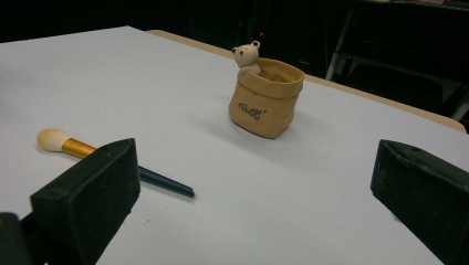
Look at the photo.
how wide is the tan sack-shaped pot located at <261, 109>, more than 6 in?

no

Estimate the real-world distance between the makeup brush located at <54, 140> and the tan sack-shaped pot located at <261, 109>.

8.7 in

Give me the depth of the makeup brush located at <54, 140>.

9.6 in

